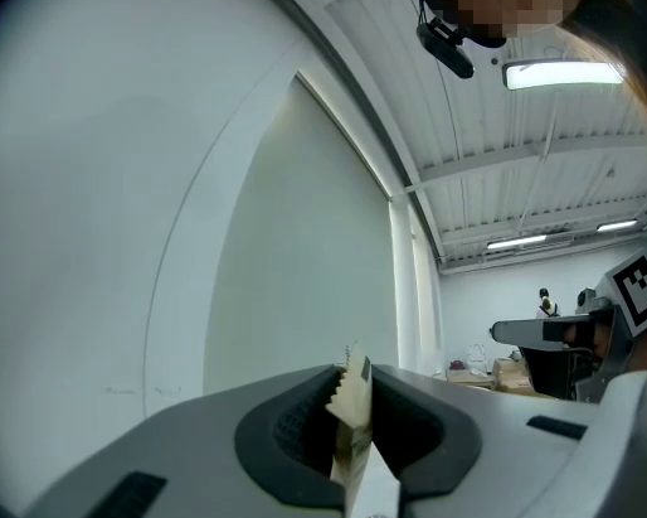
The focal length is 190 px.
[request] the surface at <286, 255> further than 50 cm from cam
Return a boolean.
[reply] true
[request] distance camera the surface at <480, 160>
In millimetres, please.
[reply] roughly 1654 mm
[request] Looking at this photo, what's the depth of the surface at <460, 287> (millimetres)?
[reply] roughly 4240 mm
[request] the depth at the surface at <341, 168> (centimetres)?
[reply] roughly 133 cm
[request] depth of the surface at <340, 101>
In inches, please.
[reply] roughly 48 in
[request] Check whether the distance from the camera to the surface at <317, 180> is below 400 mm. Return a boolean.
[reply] false
